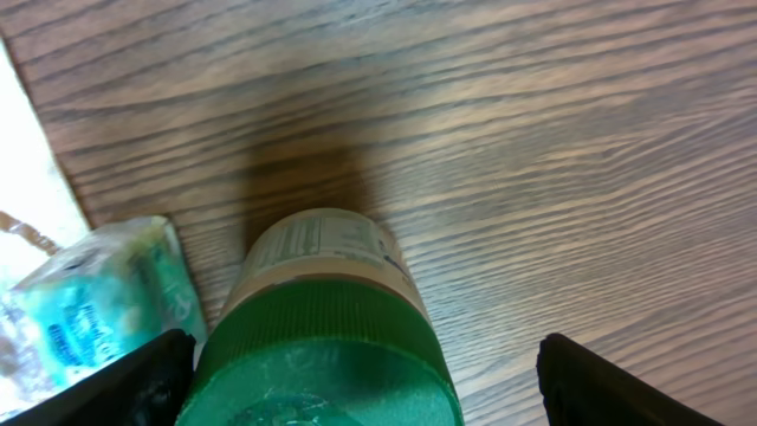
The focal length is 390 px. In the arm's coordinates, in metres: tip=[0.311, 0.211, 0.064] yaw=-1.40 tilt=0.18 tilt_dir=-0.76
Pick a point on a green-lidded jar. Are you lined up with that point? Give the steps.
Green-lidded jar: at (322, 356)
Where the gripper would land: (374, 352)
Error right in the image ≈ -0.012 m
Error up in the image ≈ 0.011 m
Image right, in the arm's axes = (cos(yaw), sin(yaw)) = (cos(-1.40), sin(-1.40)) = (0.170, -0.985)
Image up, in the arm's axes = (-sin(yaw), cos(yaw)) = (0.985, 0.170)
Move = error right × image right + error up × image up = -0.012 × (0.170, -0.985) + 0.011 × (0.985, 0.170) = (0.009, 0.014) m
Target = tip + move = (0.311, 0.211) + (0.009, 0.014) = (0.320, 0.225) m
Length of the move = √(0.009² + 0.014²) = 0.017 m
Lined up (within 0.02 m)? 0.017 < 0.02, so yes
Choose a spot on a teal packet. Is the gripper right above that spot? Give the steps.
Teal packet: at (109, 295)
Where the gripper would land: (374, 352)
Error right in the image ≈ -0.071 m
Error up in the image ≈ 0.007 m
Image right, in the arm's axes = (cos(yaw), sin(yaw)) = (cos(-1.40), sin(-1.40)) = (0.170, -0.985)
Image up, in the arm's axes = (-sin(yaw), cos(yaw)) = (0.985, 0.170)
Move = error right × image right + error up × image up = -0.071 × (0.170, -0.985) + 0.007 × (0.985, 0.170) = (-0.005, 0.071) m
Target = tip + move = (0.311, 0.211) + (-0.005, 0.071) = (0.306, 0.282) m
Length of the move = √((-0.005)² + 0.071²) = 0.071 m
Lined up (within 0.02 m)? 0.071 ≥ 0.02, so no
